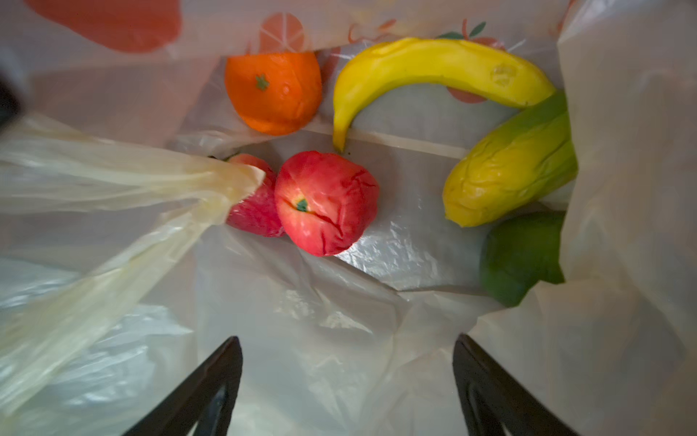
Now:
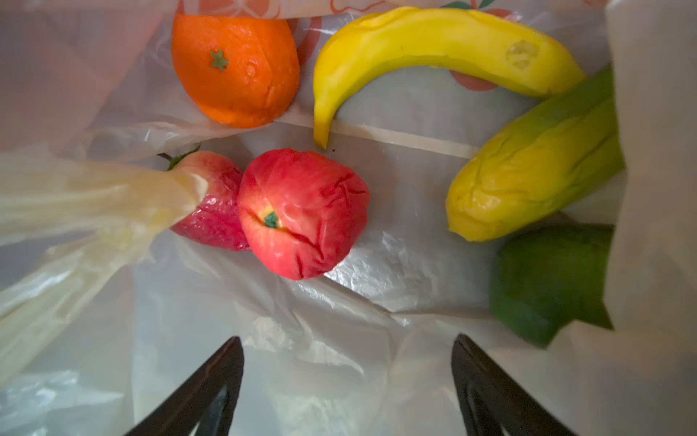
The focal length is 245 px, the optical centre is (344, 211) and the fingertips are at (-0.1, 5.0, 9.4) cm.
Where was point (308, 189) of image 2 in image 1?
[332, 181]
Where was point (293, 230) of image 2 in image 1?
[320, 213]
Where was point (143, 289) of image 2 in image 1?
[198, 264]
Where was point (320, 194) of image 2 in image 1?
[340, 184]
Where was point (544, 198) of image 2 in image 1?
[518, 188]
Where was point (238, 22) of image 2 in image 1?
[278, 54]
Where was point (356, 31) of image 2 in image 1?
[369, 57]
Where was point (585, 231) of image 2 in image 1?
[553, 214]
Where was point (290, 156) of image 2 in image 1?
[316, 155]
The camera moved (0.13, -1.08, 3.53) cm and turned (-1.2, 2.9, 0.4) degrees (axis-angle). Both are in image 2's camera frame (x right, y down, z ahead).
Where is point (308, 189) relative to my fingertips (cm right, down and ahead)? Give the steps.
Same point in image 1: (332, 181)
Lens distortion: small, but non-square pixels can throw off triangulation
Depth by eye ≈ 11.8 cm
Right of the camera = (x - centre x) · depth / focal length = (308 - 344) · 11.8 / 245 = -1.7 cm
Down from the camera = (y - centre y) · depth / focal length = (189 - 211) · 11.8 / 245 = -1.1 cm
From the fingertips = (right, down, depth) - fingertips = (-1.7, -1.1, 11.8) - (-0.1, 5.0, 9.4) = (-1.6, -6.1, 2.4) cm
Would closing now pinch that exact spot? no
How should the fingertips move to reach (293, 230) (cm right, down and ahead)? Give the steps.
Same point in image 1: (320, 213)
Lens distortion: small
With the camera's turn undone = (320, 213) rotated by (1.2, -2.9, -0.4) degrees = (307, 208)
Parallax in y = 208 - 230 = -22 px
Pixels from centre = 208 - 211 = -3 px
Depth = (focal length · move down - pixels from centre · move ahead) / parallax = (245 · (-1.08) - (-3) · 3.53) / (-22) = (-264.6 - (-10.59)) / (-22) = -254.01 / (-22) = 11.5 cm
Right of the camera = (x - centre x) · depth / focal length = (293 - 344) · 11.5 / 245 = -2.4 cm
Down from the camera = (y - centre y) · depth / focal length = (230 - 211) · 11.5 / 245 = 0.9 cm
From the fingertips = (right, down, depth) - fingertips = (-2.4, 0.9, 11.5) - (-0.1, 5.0, 9.4) = (-2.3, -4.1, 2.1) cm
Would closing now pinch that exact spot? no
